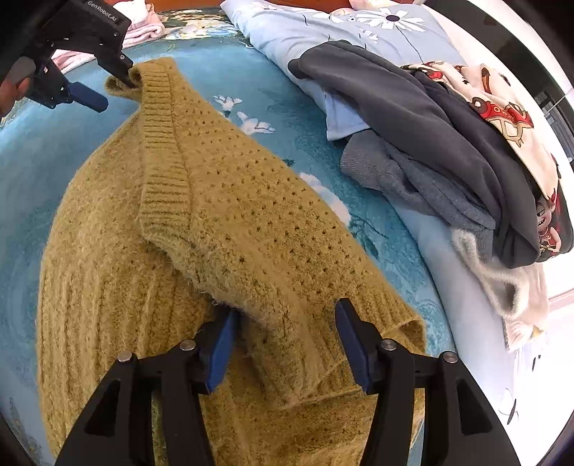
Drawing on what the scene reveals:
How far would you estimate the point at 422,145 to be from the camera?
13.7cm

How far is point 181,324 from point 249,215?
68mm

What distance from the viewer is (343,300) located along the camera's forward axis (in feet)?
0.342

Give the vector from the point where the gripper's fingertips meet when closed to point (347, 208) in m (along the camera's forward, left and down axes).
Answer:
(0.068, -0.056, -0.071)

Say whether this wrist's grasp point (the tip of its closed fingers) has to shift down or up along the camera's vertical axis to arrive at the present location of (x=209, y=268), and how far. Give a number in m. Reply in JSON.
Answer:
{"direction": "up", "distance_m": 0.026}

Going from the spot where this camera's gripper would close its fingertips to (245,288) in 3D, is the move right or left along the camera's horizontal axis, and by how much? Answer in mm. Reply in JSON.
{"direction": "left", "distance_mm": 19}

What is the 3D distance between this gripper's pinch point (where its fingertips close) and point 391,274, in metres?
0.113

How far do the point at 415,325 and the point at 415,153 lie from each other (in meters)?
0.133

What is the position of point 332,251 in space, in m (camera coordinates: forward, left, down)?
(0.120, -0.025, 0.003)

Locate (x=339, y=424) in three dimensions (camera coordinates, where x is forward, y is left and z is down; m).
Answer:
(0.103, -0.034, 0.115)

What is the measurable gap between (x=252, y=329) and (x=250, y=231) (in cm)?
5.0

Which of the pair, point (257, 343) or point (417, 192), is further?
point (417, 192)

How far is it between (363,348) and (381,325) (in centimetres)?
4.5

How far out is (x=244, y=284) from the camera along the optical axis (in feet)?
0.310

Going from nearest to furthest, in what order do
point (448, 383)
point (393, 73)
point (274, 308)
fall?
point (448, 383) < point (274, 308) < point (393, 73)

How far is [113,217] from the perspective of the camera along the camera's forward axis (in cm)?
10.5

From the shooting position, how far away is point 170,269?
0.109 m

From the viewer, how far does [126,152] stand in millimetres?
122

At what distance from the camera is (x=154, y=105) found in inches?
4.04

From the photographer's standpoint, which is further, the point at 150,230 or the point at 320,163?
the point at 320,163

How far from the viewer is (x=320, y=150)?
0.219 m

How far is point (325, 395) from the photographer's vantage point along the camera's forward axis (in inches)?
4.16

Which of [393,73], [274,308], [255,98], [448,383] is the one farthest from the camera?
[255,98]

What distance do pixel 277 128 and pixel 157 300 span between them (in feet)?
0.659

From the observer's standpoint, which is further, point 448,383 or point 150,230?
point 150,230

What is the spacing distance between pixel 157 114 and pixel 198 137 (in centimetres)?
3.5

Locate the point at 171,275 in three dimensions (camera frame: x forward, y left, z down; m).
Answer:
(0.108, 0.063, 0.017)
